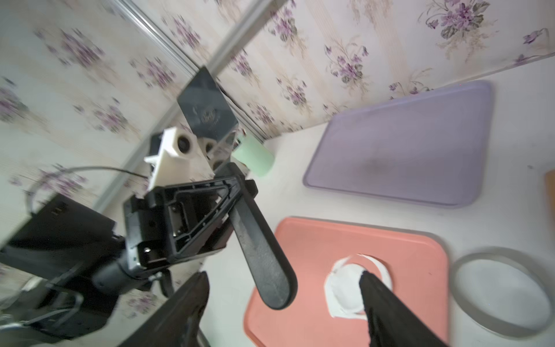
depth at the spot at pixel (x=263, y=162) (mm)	767
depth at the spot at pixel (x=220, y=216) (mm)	180
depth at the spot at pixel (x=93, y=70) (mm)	616
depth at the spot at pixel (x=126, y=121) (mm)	670
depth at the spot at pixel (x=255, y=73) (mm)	719
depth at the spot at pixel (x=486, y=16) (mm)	358
